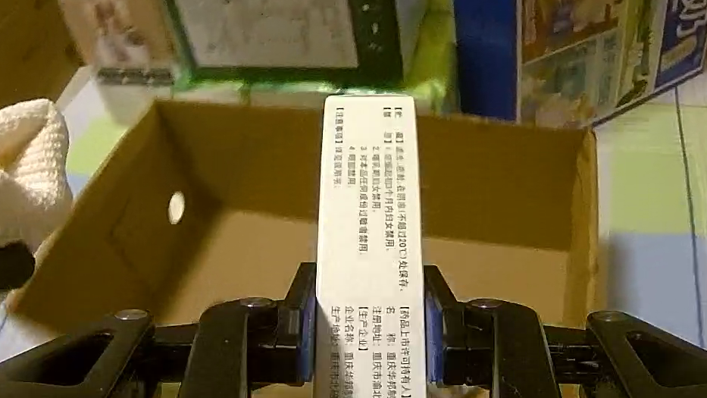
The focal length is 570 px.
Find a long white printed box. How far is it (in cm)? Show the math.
Location: (370, 352)
Edges: (317, 265), (422, 265)
Size in the image = 422 - 317 = 105 px
Real size ~ 2.3 cm
Depth = focal length * real size / size in the image = 570 * 2.3 / 105 = 12.5 cm
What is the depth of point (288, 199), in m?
0.472
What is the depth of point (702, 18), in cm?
51.0
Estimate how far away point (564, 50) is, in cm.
45.1
